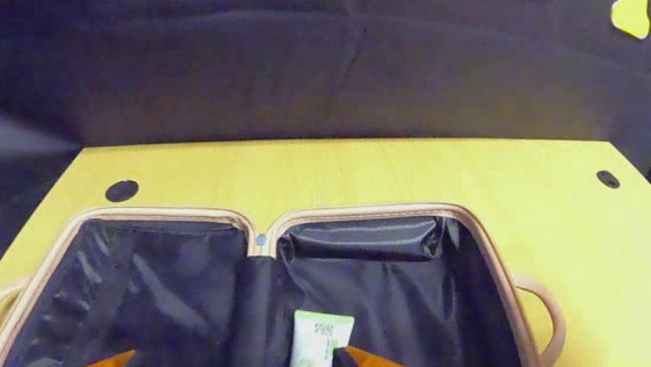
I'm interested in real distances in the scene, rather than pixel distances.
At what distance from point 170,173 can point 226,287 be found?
0.306m

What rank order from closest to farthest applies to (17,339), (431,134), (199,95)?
(17,339) < (199,95) < (431,134)

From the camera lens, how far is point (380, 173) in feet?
1.905

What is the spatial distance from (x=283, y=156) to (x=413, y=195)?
8.66 inches

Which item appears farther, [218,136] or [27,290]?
[218,136]

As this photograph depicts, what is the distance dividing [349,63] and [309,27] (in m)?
0.084

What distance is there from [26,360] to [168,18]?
45.1 centimetres

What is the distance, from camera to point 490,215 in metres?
0.520

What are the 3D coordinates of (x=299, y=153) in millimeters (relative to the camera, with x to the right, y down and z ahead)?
(-41, -55, 610)

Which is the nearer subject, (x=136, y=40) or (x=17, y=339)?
(x=17, y=339)

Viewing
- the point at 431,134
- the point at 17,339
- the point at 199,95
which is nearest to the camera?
the point at 17,339

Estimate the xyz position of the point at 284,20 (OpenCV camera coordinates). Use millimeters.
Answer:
(-40, -226, 413)

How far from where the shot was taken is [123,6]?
34.7cm

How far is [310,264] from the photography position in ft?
1.317

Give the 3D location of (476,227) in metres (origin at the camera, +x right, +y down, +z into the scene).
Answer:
(0.164, 0.051, 0.374)

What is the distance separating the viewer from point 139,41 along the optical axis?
15.64 inches

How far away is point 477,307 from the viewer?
332 millimetres

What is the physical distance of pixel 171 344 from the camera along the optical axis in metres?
0.266

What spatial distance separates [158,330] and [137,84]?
1.257ft

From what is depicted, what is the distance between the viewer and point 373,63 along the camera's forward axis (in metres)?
0.486

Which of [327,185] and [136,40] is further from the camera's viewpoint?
[327,185]

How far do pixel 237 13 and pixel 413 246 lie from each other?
369mm

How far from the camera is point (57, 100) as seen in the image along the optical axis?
45.6 cm
